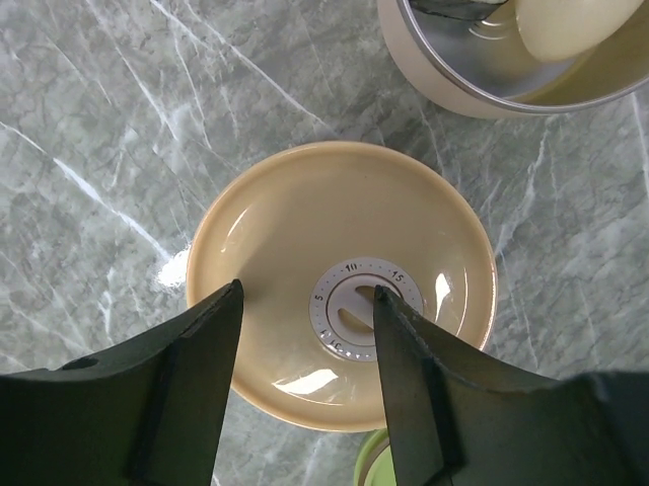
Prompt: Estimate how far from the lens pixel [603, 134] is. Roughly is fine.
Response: 198 mm

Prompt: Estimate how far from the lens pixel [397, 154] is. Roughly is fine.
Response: 130 mm

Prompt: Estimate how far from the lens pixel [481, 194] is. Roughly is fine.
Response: 208 mm

